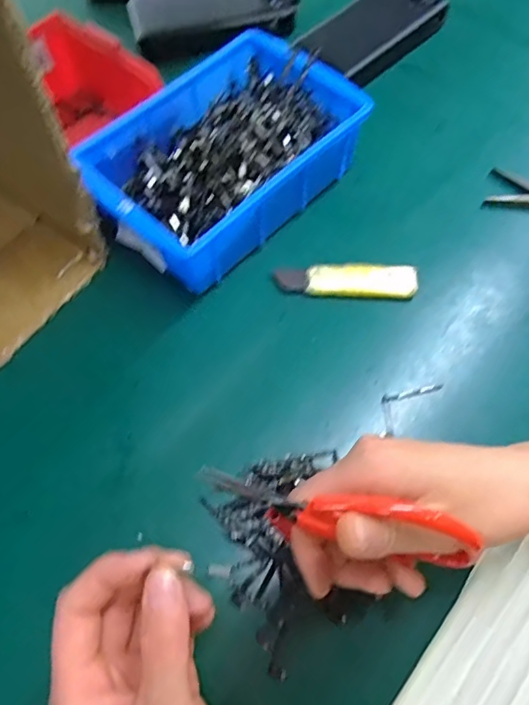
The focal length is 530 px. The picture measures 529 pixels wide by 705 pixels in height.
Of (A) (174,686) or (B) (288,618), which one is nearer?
(A) (174,686)

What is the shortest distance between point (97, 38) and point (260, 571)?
438mm

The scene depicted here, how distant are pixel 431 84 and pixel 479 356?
0.930ft

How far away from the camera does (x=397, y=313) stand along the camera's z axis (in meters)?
0.40

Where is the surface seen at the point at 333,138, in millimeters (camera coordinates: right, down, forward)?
(53, -164, 405)

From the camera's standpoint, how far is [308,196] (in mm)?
429

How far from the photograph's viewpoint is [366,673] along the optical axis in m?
0.29

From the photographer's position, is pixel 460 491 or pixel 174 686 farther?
pixel 460 491

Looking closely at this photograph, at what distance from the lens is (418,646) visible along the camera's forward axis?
0.29m

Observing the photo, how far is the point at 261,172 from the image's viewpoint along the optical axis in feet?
1.32

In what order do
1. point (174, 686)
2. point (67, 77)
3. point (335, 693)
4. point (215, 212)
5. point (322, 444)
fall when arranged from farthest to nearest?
point (67, 77)
point (215, 212)
point (322, 444)
point (335, 693)
point (174, 686)

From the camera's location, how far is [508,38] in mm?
543

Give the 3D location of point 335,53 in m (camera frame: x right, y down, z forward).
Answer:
(0.081, -0.340, 0.605)

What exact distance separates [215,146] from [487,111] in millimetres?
265

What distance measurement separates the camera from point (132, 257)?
1.360ft

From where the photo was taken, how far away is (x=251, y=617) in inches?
12.18

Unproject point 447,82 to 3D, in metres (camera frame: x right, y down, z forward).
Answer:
(0.174, -0.257, 0.505)

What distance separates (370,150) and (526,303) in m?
0.19

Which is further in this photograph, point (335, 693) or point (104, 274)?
point (104, 274)

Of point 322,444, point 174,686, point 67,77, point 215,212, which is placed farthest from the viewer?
point 67,77

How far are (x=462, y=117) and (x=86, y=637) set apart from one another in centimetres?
49.4

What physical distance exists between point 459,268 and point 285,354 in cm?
15.5

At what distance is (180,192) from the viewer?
40.0 cm
